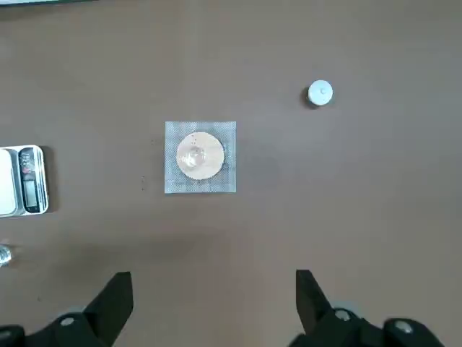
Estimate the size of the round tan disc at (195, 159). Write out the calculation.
True size ≈ 8.2 cm
Endpoints: (183, 172), (217, 139)
Size in the image = √((217 - 183)² + (172 - 139)²) = 47 px
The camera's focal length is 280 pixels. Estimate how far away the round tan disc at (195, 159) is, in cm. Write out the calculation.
Distance = focal length · true size / size in the image = 280 · 8.2 / 47 = 48.9 cm
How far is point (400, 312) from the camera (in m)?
0.63
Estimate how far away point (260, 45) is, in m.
0.61
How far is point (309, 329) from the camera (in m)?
0.08
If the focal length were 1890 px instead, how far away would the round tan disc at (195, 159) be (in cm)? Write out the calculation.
Distance = focal length · true size / size in the image = 1890 · 8.2 / 47 = 329.7 cm
